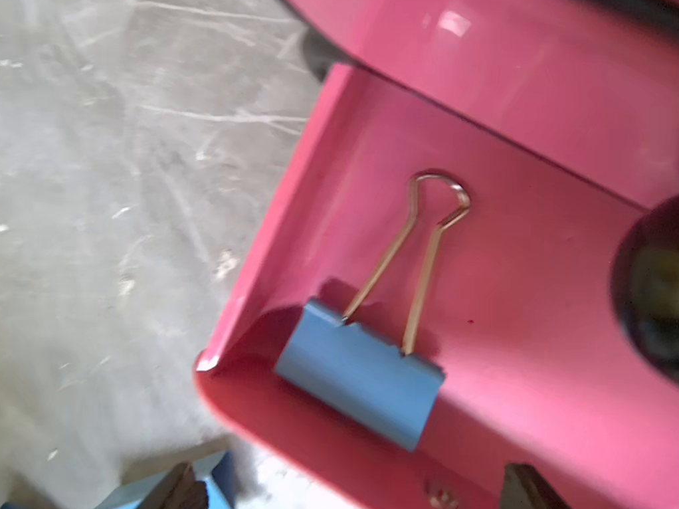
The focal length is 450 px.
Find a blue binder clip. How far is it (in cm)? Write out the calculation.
Location: (338, 361)
Edges: (342, 412), (457, 182)
Apparent span = √((457 − 342)² + (412 − 182)²) = 257 px
True span ≈ 8.2 cm
Depth = focal length × true span / apparent span = 450 × 8.2 / 257 = 14.4 cm
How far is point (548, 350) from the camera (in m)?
0.15
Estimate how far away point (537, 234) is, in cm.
15.2
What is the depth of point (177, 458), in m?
0.18
